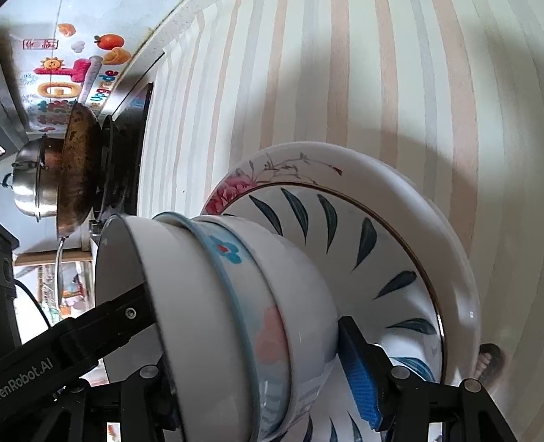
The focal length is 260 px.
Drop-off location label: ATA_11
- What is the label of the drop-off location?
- ATA_11
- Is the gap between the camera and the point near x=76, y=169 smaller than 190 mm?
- No.
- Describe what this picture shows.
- A black gripper holds a white bowl with a blue rim and floral decoration above a patterned plate, with cookware and other items in the background.
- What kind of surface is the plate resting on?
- It rests on a pale surface with beige and light grey stripes.
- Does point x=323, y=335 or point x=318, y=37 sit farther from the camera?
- Point x=318, y=37.
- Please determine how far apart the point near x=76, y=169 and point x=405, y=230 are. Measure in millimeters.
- About 483 mm.
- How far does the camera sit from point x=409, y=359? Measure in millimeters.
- About 95 mm.
